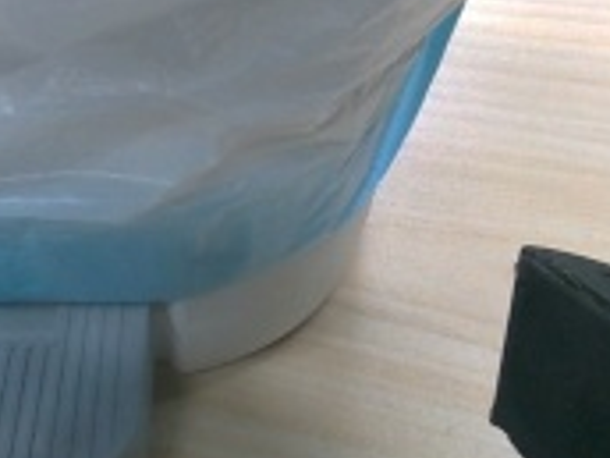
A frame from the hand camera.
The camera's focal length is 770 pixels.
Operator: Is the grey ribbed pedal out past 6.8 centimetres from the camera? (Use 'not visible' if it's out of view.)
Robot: yes
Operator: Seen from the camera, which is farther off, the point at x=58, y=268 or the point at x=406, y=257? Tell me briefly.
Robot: The more distant is the point at x=406, y=257.
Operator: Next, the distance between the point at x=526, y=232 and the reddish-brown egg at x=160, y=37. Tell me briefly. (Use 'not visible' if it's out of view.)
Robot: not visible
